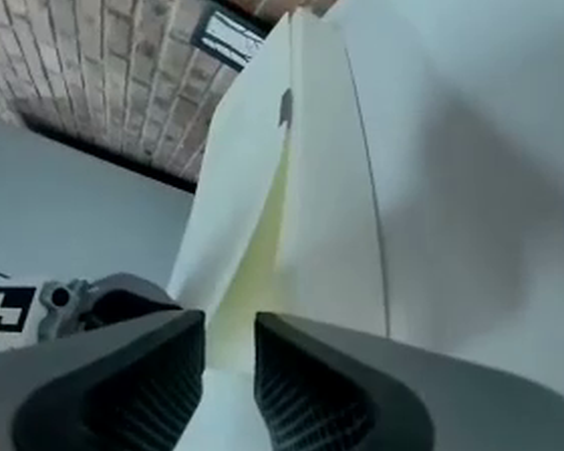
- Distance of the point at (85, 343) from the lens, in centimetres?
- It's roughly 7.2 cm from the lens.
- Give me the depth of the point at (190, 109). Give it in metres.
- Around 0.667 m.
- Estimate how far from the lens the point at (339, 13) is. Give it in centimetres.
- Somewhere near 31.4 cm.
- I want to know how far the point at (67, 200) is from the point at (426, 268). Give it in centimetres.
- ~106.9 cm
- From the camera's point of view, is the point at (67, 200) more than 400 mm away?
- yes
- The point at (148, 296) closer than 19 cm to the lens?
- no
